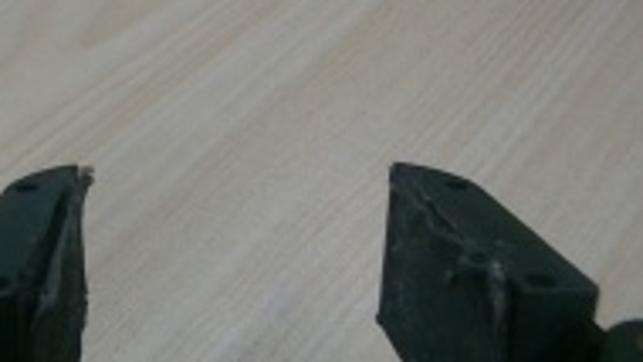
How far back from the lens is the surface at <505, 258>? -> 8.1 centimeters
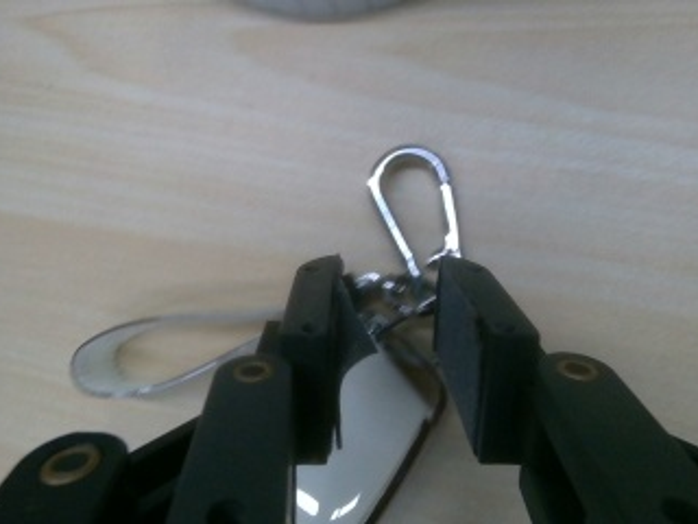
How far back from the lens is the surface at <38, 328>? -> 17.5 centimeters
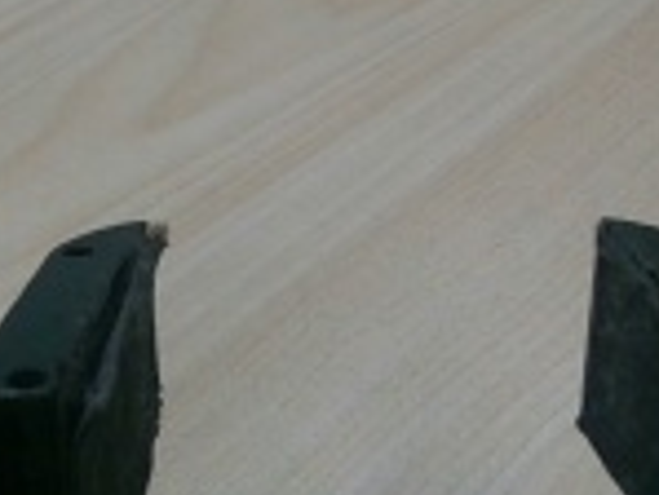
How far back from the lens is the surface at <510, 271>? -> 17.5 centimeters
